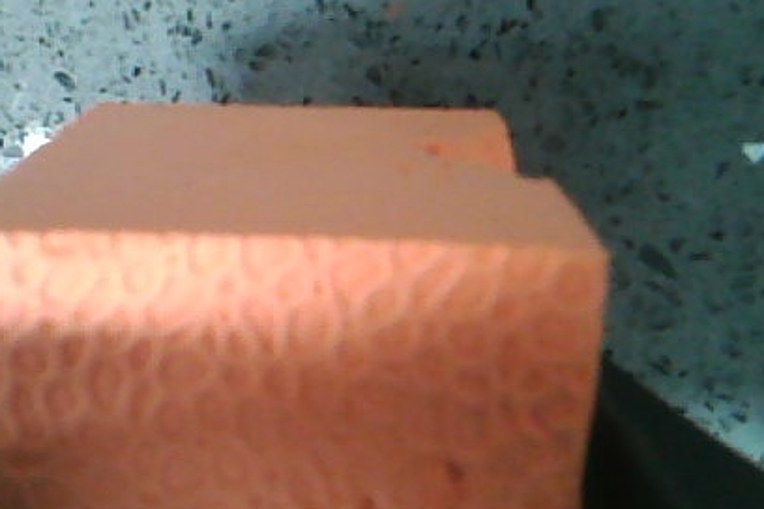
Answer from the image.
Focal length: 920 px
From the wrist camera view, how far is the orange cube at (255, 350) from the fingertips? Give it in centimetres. 4.3 centimetres
